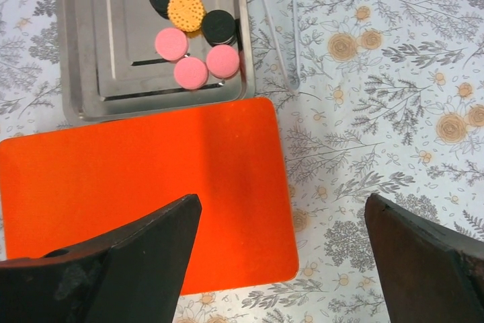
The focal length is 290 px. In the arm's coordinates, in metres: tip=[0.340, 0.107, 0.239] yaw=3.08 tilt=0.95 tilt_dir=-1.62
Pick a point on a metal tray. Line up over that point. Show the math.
Metal tray: at (119, 85)
Where the gripper would land: (286, 193)
Gap right in the image ≈ -0.227 m
Gap up in the image ≈ 0.146 m
Image right, in the arm's axes = (cos(yaw), sin(yaw)) = (cos(3.08), sin(3.08)) = (-0.998, 0.062)
Image up, in the arm's axes = (-sin(yaw), cos(yaw)) = (-0.062, -0.998)
Move = gap right × image right + gap up × image up = -0.227 × (-0.998, 0.062) + 0.146 × (-0.062, -0.998) = (0.217, -0.160) m
Target = tip + move = (0.340, 0.107) + (0.217, -0.160) = (0.557, -0.053) m
Distance to move = √(0.217² + (-0.160)²) = 0.270 m
Lined up before the move (within 0.02 m)? 0.270 ≥ 0.02, so no
